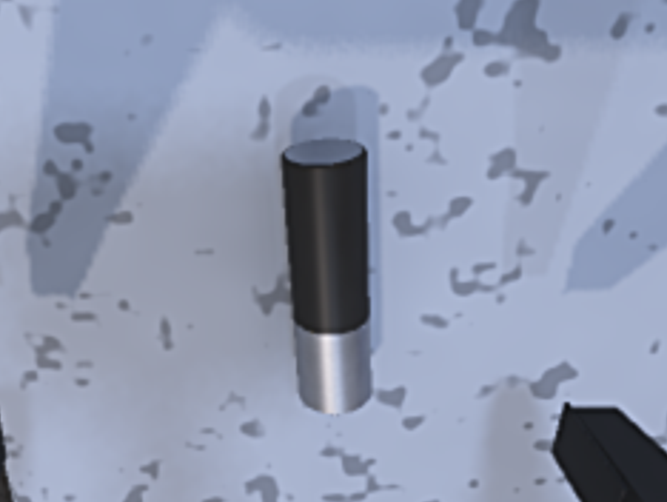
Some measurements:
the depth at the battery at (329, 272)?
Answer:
About 12.3 cm
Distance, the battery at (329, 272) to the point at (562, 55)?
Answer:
About 5.3 cm
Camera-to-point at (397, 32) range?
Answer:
About 12.1 cm
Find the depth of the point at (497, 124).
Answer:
About 13.1 cm
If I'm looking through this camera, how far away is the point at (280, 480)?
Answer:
About 16.1 cm
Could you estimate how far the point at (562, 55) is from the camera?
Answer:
About 12.7 cm
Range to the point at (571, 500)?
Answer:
About 17.5 cm
